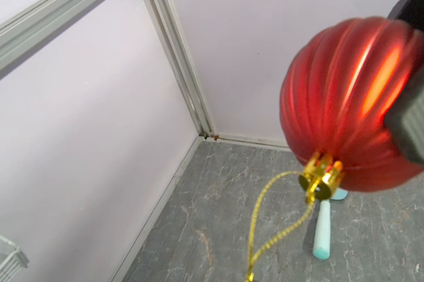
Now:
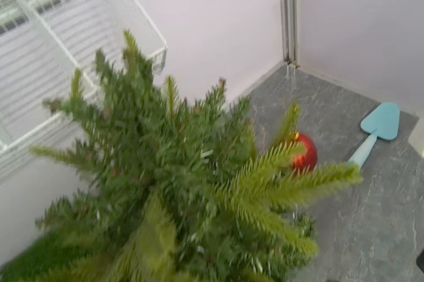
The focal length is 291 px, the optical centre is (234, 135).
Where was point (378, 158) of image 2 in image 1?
[341, 227]
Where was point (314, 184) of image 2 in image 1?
moved
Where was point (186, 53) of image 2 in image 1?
[73, 188]
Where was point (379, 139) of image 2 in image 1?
[332, 201]
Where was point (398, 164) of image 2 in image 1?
[362, 226]
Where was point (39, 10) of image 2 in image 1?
out of view
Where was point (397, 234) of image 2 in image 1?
out of view
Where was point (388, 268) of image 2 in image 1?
out of view
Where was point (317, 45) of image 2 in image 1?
[229, 112]
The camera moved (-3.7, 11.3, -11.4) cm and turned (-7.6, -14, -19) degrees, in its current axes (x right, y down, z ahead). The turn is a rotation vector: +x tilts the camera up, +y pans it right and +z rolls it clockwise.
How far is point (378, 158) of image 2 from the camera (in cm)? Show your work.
In image 1: (341, 227)
Lens distortion: small, but non-square pixels can throw off triangulation
Depth ≈ 58.2 cm
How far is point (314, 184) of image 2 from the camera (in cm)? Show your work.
In image 1: it moved, so can't triangulate
Depth ≈ 21.5 cm
